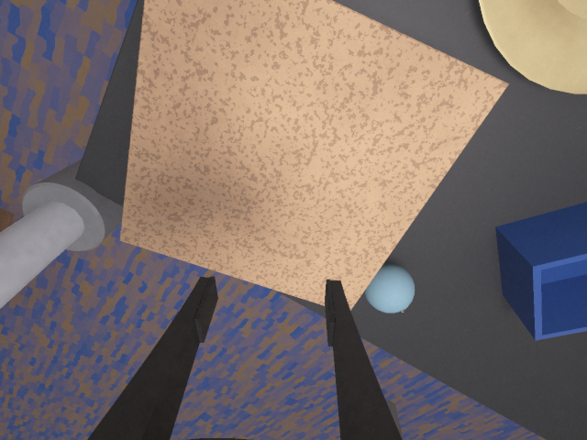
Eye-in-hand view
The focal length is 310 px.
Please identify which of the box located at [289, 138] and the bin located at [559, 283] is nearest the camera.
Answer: The box
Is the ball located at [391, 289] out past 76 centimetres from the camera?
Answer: No
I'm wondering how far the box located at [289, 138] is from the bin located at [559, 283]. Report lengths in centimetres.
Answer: 38.0 centimetres
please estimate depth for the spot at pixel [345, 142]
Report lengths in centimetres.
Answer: 20.3 centimetres
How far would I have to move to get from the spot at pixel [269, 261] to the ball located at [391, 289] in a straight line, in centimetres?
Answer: 14.9 centimetres
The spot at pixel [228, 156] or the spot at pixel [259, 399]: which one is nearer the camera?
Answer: The spot at pixel [228, 156]
